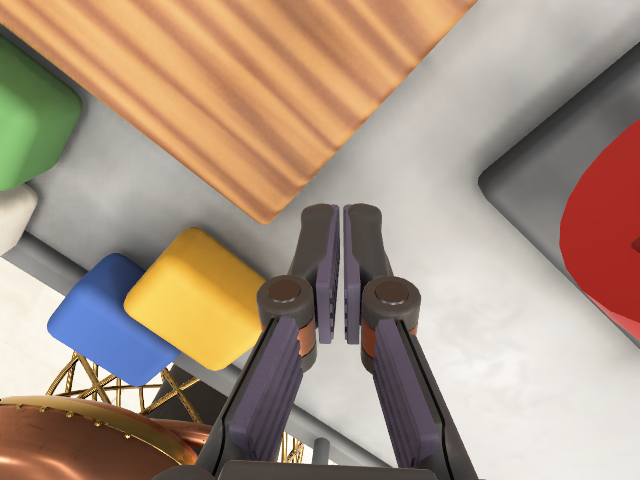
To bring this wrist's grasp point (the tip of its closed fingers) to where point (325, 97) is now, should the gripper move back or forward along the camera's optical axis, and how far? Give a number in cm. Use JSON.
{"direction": "forward", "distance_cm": 5.5}

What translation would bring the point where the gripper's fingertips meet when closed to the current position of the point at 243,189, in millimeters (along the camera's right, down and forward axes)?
(-50, -33, 86)

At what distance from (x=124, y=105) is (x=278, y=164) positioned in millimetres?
85

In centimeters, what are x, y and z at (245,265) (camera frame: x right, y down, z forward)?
(-5.0, 1.7, 26.5)

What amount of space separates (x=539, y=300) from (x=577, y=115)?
12.6 cm

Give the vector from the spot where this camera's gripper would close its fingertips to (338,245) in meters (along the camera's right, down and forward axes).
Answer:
(-0.001, -0.003, 0.001)

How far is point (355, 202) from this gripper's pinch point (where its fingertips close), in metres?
0.109

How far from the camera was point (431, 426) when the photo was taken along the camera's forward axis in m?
0.072

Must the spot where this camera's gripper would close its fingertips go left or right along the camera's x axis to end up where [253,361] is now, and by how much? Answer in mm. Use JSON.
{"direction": "left", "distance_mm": 22}

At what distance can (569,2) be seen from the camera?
17.7cm

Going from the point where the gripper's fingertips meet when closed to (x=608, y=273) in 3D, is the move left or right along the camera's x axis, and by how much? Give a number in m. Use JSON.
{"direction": "right", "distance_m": 0.066}

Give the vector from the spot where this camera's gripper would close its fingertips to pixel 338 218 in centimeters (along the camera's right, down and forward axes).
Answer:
(-0.1, -1.2, 0.0)

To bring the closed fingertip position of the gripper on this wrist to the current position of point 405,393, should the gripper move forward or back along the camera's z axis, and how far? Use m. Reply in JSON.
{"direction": "back", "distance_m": 0.058}

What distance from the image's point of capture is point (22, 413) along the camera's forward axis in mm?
419

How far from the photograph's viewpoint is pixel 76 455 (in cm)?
39.5

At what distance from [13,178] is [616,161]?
268mm

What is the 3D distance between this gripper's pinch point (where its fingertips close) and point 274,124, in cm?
9.6

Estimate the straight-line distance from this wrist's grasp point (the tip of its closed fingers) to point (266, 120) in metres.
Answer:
0.098

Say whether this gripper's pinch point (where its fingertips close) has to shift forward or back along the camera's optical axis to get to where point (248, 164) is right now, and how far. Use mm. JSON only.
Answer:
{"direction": "forward", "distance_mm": 78}

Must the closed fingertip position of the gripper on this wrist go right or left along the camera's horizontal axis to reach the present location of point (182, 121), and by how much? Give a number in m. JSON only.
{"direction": "left", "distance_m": 0.079}
